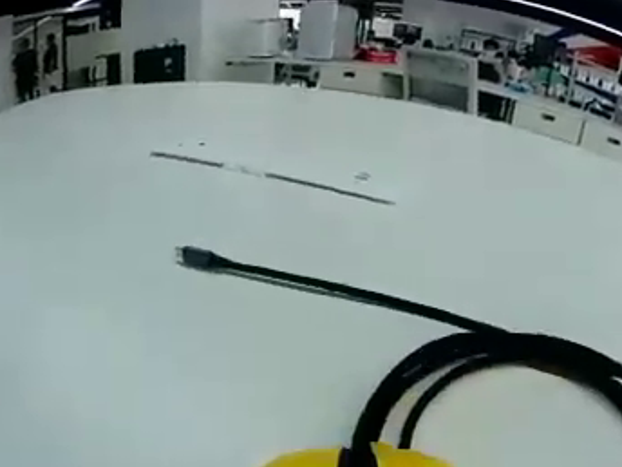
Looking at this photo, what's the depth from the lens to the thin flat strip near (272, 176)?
37.2 cm
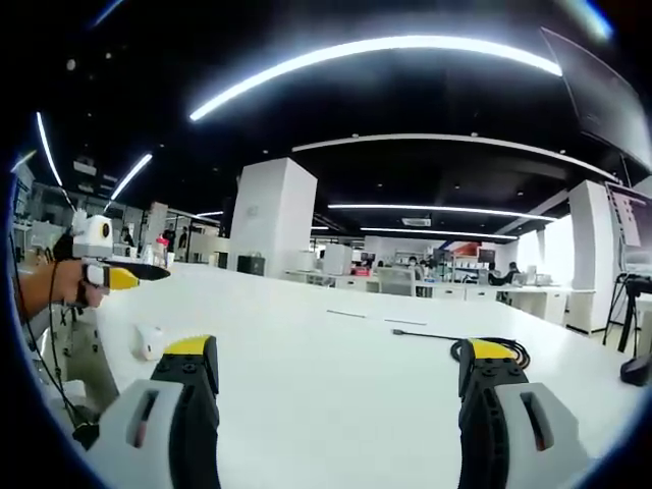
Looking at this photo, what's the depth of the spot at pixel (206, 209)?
587.3 cm
